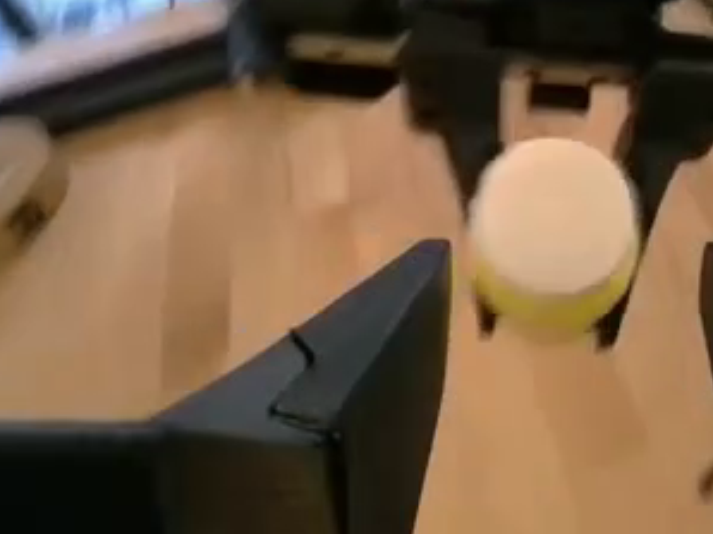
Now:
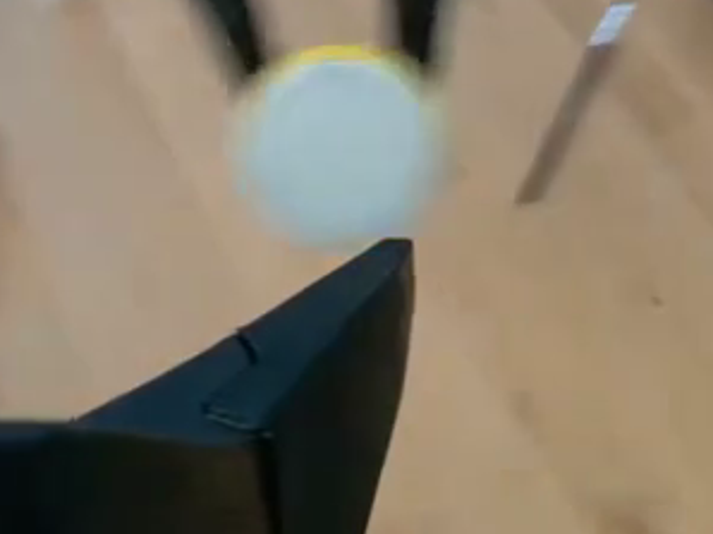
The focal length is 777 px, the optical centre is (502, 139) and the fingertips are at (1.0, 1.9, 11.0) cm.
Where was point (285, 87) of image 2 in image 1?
[518, 162]
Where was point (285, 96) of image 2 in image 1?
[516, 169]
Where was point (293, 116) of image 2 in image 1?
[518, 184]
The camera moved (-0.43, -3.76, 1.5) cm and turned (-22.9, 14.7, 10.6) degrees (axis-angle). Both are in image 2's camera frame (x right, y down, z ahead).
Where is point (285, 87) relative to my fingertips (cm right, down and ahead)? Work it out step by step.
Same point in image 1: (518, 162)
Lens distortion: small
Without the rotation = (518, 162) rotated by (22.9, -14.7, -10.6) degrees = (280, -150)
Shift in y = -150 - 87 = -237 px
Pixels from centre = -150 - 139 = -289 px
Depth = (focal length * move down - pixels from centre * move ahead) / shift = (777 * (-3.76) - (-289) * 1.5) / (-237) = (-2921.52 - (-433.5)) / (-237) = -2488.02 / (-237) = 10.5 cm
Right of the camera = (x - centre x) * depth / focal length = (285 - 502) * 10.5 / 777 = -2.9 cm
Down from the camera = (y - centre y) * depth / focal length = (87 - 139) * 10.5 / 777 = -0.7 cm
Offset = (right, down, depth) - fingertips = (-2.9, -0.7, 10.5) - (1.0, 1.9, 11.0) = (-3.9, -2.6, -0.5) cm
Is that point where the fingertips would close? no
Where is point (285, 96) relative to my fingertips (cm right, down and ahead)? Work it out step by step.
Same point in image 1: (516, 169)
Lens distortion: small
Without the rotation = (516, 169) rotated by (22.9, -14.7, -10.6) degrees = (280, -142)
Shift in y = -142 - 96 = -238 px
Pixels from centre = -142 - 139 = -281 px
Depth = (focal length * move down - pixels from centre * move ahead) / shift = (777 * (-3.76) - (-281) * 1.5) / (-238) = (-2921.52 - (-421.5)) / (-238) = -2500.02 / (-238) = 10.5 cm
Right of the camera = (x - centre x) * depth / focal length = (285 - 502) * 10.5 / 777 = -2.9 cm
Down from the camera = (y - centre y) * depth / focal length = (96 - 139) * 10.5 / 777 = -0.6 cm
Offset = (right, down, depth) - fingertips = (-2.9, -0.6, 10.5) - (1.0, 1.9, 11.0) = (-3.9, -2.5, -0.5) cm
Is that point where the fingertips would close? no
